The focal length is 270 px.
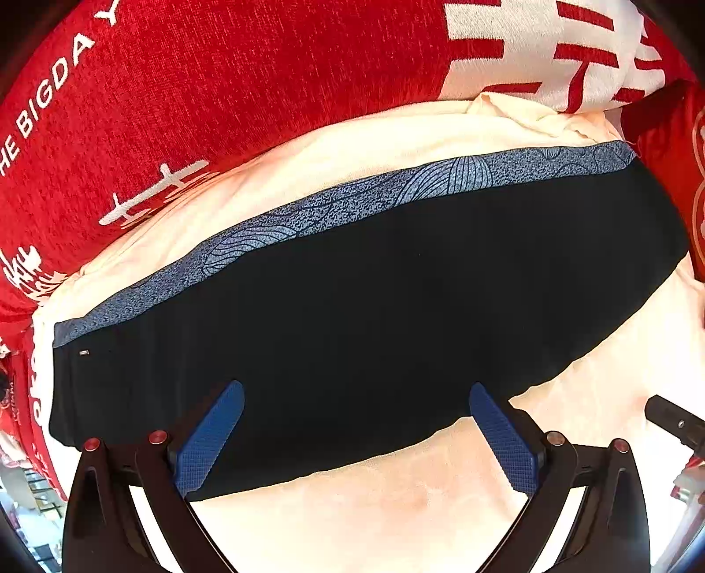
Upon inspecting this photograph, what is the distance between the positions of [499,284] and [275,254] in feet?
0.472

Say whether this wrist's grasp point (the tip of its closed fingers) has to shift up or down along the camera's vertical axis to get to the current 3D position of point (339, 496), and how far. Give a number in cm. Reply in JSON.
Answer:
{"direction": "down", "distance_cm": 9.0}

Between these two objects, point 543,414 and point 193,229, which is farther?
point 193,229

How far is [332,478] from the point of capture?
14.6 cm

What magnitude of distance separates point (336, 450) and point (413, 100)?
0.255 meters

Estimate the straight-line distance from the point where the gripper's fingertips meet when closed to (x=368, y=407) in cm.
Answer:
2.8

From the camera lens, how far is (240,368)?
0.165 metres

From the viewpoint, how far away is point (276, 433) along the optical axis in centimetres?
14.7

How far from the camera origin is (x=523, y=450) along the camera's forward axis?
0.063m

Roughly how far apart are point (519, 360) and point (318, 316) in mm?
122

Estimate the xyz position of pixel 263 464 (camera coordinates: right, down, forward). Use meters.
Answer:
(-0.059, 0.104, 0.144)

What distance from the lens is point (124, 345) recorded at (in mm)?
199

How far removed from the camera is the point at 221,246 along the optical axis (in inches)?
7.17

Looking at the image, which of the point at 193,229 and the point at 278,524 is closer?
the point at 278,524

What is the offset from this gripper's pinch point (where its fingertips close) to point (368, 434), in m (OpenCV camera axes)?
(0.007, 0.040, 0.010)

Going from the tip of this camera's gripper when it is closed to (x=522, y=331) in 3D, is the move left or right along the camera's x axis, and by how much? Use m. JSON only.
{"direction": "right", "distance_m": 0.097}

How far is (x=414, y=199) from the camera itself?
6.59 inches

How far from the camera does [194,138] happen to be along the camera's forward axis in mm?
150

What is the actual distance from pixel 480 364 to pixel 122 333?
12.52 inches

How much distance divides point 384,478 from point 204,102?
0.891 ft

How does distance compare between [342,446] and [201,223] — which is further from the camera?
[201,223]

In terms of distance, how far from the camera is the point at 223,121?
147 mm

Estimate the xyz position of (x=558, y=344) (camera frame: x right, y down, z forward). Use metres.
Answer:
(0.123, 0.026, 0.131)

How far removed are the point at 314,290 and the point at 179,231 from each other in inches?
6.77

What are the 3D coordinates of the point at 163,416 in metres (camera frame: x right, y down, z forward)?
(-0.156, 0.093, 0.166)
